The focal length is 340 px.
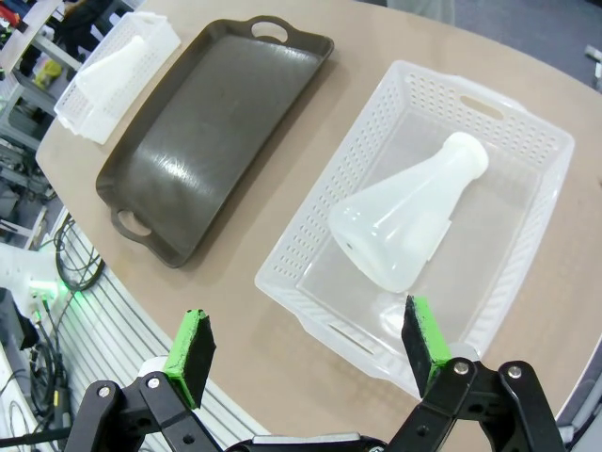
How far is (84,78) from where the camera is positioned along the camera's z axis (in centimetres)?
54.8

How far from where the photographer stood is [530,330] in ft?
0.956

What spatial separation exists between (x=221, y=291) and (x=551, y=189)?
394 mm

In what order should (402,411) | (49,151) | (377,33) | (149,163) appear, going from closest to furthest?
(402,411) → (377,33) → (149,163) → (49,151)

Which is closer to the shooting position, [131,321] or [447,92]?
[447,92]

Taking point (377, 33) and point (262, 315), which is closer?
point (262, 315)

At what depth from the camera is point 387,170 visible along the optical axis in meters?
0.387

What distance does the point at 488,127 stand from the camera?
1.072 ft

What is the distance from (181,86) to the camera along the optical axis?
0.549m

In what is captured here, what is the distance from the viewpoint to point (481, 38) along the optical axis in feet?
1.261

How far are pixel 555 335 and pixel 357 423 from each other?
0.235 metres

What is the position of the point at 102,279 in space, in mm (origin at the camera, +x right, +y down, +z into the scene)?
(-459, 103, 690)

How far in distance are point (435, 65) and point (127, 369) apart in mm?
778

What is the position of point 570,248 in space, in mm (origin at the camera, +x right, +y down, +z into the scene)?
(297, 15, 294)

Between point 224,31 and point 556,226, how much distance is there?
2.010 ft

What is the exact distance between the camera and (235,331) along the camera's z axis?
402mm

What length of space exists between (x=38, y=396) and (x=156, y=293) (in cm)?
71.6

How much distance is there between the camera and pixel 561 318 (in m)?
0.281

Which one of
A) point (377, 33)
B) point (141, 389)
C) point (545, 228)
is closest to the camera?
point (141, 389)

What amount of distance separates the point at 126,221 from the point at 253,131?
0.249m

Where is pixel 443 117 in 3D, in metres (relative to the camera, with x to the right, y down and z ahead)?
(0.169, -0.140, 0.366)

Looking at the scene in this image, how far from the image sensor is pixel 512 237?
32.1 centimetres

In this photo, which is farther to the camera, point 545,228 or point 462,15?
point 462,15
